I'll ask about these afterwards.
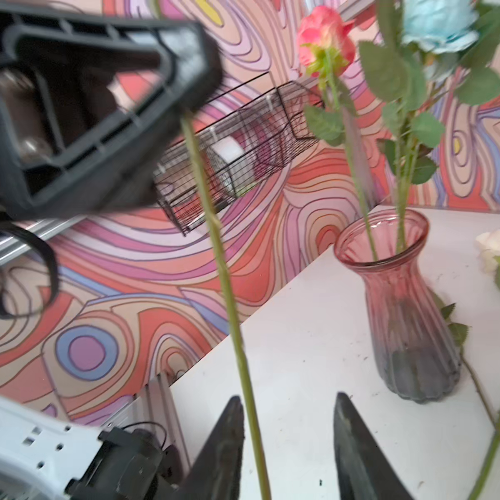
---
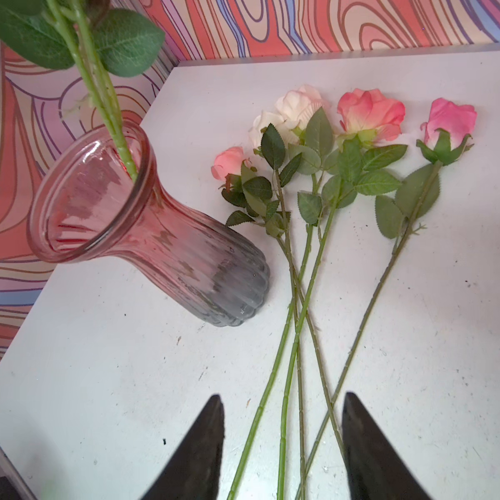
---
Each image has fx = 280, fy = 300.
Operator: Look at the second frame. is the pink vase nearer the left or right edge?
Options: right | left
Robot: left
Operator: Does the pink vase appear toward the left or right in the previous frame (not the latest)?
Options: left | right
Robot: right
